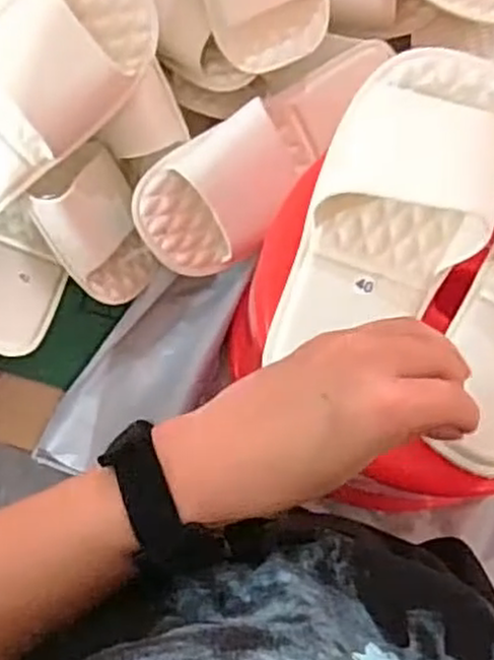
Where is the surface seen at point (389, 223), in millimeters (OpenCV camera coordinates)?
(86, -63, 489)

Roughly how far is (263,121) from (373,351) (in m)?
0.379

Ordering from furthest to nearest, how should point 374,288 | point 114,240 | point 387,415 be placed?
1. point 114,240
2. point 374,288
3. point 387,415

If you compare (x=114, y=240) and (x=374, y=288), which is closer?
(x=374, y=288)

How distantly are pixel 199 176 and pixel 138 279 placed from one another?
0.395 feet

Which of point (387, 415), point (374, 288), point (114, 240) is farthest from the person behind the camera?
point (114, 240)

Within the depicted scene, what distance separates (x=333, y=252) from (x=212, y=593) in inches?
9.39

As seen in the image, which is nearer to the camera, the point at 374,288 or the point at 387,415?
the point at 387,415

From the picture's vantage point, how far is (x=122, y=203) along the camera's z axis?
0.686m

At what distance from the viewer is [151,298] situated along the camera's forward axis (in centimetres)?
72.4

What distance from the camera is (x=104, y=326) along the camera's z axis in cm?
75.2

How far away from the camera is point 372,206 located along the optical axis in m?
0.490

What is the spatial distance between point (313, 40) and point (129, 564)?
0.496 meters

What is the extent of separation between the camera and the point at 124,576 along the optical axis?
1.046ft

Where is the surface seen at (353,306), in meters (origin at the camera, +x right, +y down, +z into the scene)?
(0.064, -0.013, 0.478)

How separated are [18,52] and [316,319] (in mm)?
300

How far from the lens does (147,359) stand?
0.734m

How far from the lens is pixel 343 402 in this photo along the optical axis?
31.1cm

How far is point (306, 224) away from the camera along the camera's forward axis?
0.492 m

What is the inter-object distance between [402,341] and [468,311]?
15.9cm

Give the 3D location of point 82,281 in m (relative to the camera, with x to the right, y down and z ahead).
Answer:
(-0.151, -0.043, 0.691)

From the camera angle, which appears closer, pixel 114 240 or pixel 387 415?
pixel 387 415

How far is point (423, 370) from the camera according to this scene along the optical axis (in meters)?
0.338
